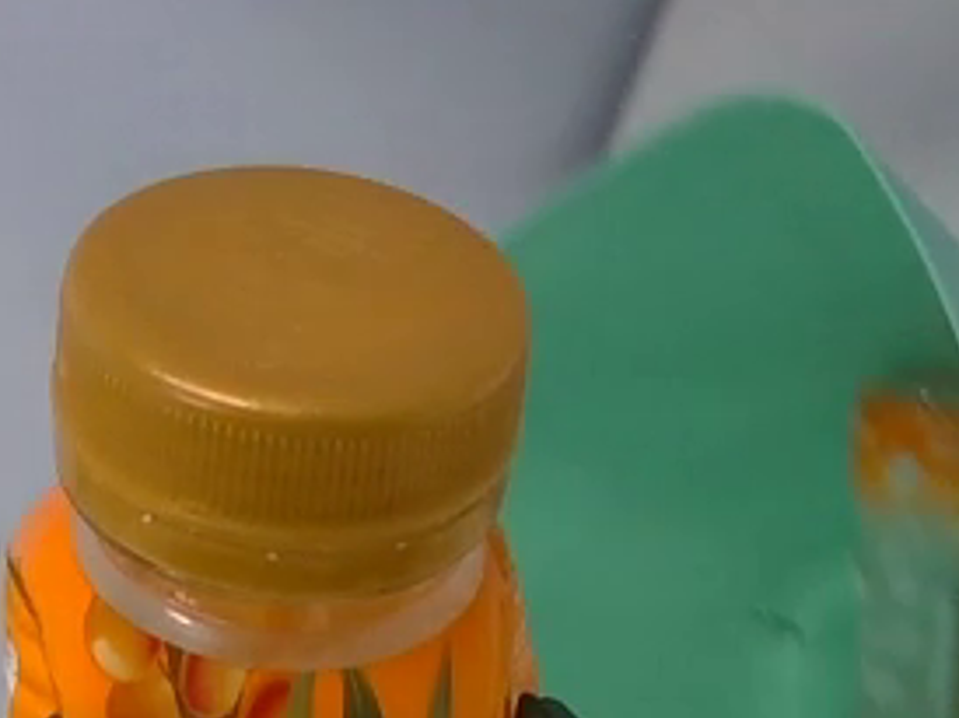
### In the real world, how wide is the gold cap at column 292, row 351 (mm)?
Approximately 38 mm.

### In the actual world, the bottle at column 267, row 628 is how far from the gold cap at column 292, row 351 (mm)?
Approximately 24 mm.

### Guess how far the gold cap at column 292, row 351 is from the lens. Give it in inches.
Approximately 4.2 in.

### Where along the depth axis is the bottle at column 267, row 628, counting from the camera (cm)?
Approximately 11.6 cm.

